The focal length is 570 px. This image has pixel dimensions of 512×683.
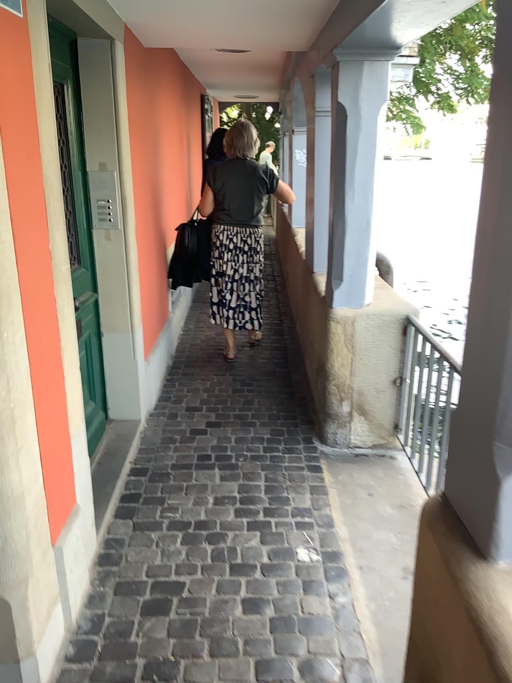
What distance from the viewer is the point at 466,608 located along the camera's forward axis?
0.97 m

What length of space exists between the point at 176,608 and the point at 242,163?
2.80 m

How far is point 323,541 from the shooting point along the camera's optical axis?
2.28 m

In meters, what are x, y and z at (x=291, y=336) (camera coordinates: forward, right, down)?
(4.20, 0.26, 0.02)

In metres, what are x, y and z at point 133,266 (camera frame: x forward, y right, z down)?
(3.03, -0.65, -0.36)

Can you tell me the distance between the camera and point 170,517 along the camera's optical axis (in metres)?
2.39

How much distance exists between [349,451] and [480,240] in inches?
82.4

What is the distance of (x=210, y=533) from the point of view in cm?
230

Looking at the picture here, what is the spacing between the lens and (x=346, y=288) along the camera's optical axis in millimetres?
2746

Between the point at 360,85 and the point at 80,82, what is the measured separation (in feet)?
4.05

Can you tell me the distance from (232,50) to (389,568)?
2876mm

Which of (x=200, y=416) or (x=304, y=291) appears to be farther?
(x=304, y=291)

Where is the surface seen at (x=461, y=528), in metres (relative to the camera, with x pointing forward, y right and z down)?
(1.15, 0.42, 0.39)

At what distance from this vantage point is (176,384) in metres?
3.70

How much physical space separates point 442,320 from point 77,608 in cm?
172

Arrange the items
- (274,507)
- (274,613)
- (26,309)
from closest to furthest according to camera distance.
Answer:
(26,309) < (274,613) < (274,507)

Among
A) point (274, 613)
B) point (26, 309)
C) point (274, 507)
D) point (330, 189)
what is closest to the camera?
point (26, 309)

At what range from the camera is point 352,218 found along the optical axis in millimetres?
2631

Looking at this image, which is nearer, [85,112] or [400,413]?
[85,112]

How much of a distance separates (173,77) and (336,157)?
170 cm

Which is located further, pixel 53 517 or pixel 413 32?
pixel 413 32

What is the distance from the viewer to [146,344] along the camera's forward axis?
3.37m

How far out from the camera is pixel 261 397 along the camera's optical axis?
140 inches
